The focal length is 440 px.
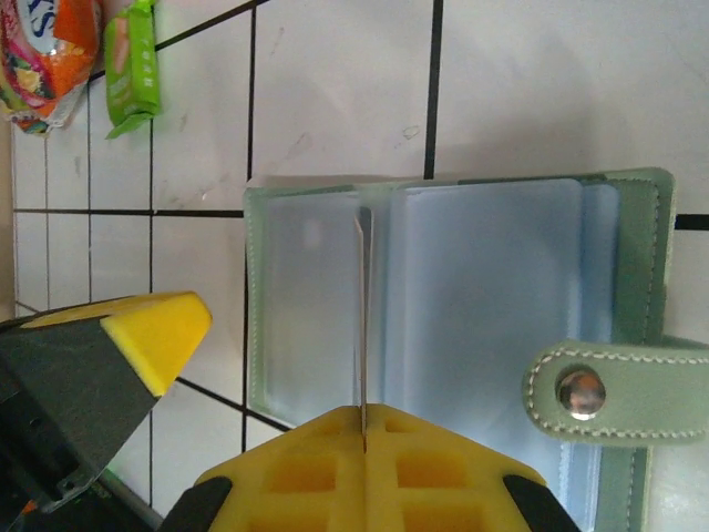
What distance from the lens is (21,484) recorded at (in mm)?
147

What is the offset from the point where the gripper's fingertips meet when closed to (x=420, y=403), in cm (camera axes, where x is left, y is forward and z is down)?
(-2.0, 5.4, 1.0)

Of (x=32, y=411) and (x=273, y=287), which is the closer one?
(x=32, y=411)

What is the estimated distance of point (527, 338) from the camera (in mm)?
124

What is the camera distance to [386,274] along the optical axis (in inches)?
6.12

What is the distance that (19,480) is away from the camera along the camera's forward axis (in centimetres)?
14.7

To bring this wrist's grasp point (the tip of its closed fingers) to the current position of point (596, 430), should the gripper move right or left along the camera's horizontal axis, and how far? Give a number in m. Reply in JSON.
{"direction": "right", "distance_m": 0.048}

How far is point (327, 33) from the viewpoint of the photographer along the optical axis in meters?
0.178

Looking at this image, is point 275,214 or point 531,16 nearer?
point 531,16

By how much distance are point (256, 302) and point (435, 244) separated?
9.8 centimetres

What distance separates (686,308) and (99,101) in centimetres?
36.9

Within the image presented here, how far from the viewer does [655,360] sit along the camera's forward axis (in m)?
0.091

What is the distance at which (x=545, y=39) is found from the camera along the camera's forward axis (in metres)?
0.126

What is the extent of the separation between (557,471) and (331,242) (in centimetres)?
10.6

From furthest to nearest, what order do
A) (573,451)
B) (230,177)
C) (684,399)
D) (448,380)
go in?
1. (230,177)
2. (448,380)
3. (573,451)
4. (684,399)

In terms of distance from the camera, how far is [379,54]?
163 mm

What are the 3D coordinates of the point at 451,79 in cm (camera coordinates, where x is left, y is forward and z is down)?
(-3.2, 14.5, -6.4)

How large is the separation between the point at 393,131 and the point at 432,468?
12.2cm

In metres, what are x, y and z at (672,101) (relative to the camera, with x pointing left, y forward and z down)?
(-0.079, 0.108, -0.042)

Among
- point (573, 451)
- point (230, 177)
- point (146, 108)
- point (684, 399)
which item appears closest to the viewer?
point (684, 399)

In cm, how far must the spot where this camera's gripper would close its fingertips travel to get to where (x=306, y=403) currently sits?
9.3

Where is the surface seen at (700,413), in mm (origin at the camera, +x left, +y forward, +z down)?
(-75, 94, 31)

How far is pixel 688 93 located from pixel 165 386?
0.180 m

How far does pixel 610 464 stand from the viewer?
0.112 metres

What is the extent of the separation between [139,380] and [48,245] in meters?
0.335

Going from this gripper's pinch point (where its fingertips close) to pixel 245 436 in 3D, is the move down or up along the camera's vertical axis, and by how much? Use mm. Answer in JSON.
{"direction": "down", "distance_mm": 51}

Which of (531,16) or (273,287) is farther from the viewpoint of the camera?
(273,287)
